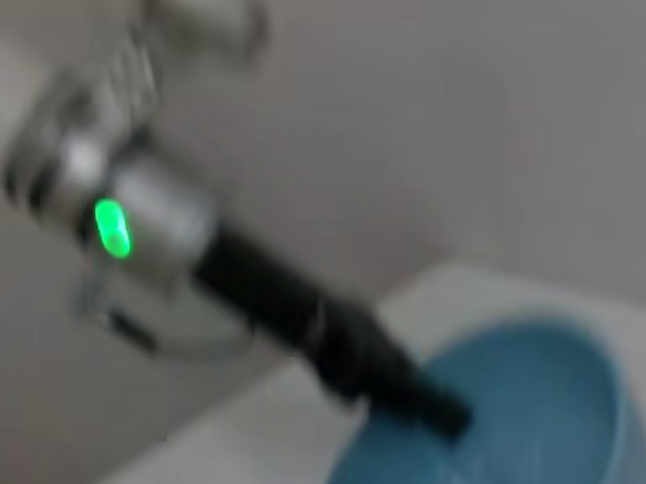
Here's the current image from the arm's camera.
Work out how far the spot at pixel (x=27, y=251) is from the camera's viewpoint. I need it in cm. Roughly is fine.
112
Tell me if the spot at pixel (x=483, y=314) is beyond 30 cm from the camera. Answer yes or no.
Yes
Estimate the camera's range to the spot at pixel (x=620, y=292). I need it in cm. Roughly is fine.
63
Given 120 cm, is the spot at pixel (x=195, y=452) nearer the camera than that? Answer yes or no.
Yes
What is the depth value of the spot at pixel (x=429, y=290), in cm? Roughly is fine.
78
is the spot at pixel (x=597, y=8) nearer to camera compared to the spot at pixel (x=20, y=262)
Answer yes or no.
Yes
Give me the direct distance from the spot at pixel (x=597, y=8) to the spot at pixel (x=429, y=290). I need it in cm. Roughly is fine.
35
